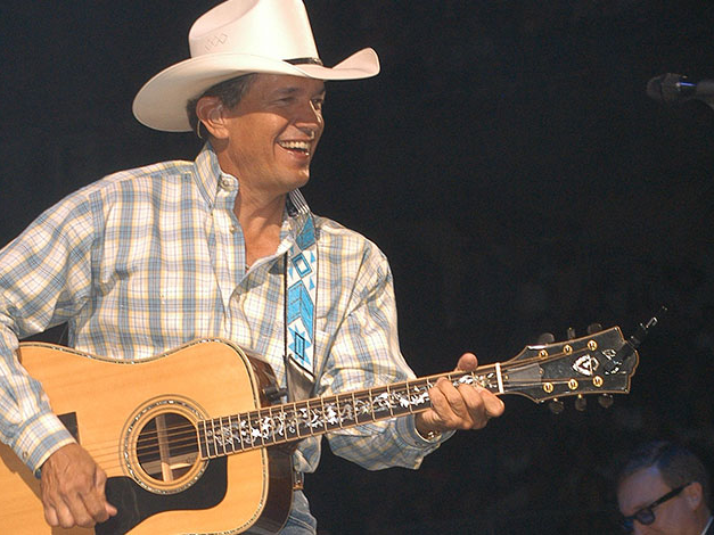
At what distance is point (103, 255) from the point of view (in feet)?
22.1

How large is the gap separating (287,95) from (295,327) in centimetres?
78

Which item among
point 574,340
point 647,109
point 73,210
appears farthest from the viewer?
point 647,109

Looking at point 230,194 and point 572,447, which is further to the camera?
point 572,447

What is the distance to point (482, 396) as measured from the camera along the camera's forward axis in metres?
5.71

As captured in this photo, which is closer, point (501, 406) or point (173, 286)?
point (501, 406)

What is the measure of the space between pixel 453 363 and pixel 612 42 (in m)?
1.50

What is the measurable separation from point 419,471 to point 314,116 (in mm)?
2452

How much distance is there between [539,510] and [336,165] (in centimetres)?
170

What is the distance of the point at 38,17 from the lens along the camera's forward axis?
8.87 meters

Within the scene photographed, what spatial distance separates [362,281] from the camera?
7305 millimetres

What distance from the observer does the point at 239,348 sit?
6090 mm

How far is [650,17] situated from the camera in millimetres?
8562

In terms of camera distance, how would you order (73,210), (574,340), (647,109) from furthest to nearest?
(647,109)
(73,210)
(574,340)

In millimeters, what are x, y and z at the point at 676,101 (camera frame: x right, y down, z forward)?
(845, -438, 5554)

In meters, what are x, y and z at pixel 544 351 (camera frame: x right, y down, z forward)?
(0.50, 0.22, 5.64)

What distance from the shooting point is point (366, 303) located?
7341 millimetres

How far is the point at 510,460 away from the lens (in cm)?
891

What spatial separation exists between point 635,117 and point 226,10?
198cm

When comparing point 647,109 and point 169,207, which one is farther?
point 647,109

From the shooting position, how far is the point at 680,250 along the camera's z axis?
861 cm

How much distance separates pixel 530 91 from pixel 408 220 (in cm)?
76

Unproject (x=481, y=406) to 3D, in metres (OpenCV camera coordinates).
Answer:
(0.34, 0.38, 5.75)
